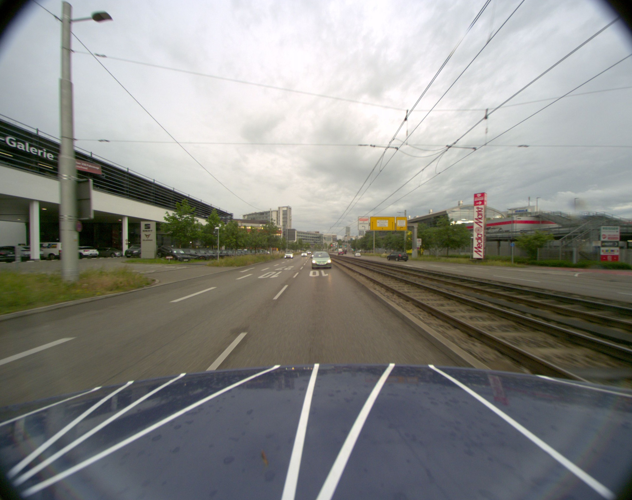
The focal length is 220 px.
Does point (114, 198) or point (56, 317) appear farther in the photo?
point (114, 198)

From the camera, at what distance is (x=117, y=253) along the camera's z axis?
3225 cm

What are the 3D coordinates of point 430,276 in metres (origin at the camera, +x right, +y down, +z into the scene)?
(7.10, 1.68, 13.81)

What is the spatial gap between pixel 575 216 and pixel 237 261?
7588 cm

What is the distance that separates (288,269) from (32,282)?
48.4ft

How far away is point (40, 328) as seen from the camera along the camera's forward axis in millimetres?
5481

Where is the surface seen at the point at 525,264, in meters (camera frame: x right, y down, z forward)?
(24.93, 1.79, 26.45)

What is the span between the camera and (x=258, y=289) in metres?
10.2

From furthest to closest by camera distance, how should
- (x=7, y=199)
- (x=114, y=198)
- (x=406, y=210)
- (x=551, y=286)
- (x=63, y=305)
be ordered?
(x=406, y=210) → (x=114, y=198) → (x=7, y=199) → (x=551, y=286) → (x=63, y=305)

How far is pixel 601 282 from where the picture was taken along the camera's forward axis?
12.8 meters

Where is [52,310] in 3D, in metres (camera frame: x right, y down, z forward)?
(-8.11, 1.85, 6.86)

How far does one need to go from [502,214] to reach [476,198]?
135 ft

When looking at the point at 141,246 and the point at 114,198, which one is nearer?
the point at 141,246

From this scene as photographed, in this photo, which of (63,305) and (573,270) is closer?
(63,305)

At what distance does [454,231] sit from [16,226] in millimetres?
80606

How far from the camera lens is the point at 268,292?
9.34 m

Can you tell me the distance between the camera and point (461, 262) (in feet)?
106

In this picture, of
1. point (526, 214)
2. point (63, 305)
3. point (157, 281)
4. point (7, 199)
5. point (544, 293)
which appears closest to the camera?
point (63, 305)

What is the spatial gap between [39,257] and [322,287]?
30.4 metres

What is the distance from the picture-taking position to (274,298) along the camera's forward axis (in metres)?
8.08

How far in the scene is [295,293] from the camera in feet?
29.5

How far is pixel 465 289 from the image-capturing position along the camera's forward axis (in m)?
8.75

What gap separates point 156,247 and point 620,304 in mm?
35564
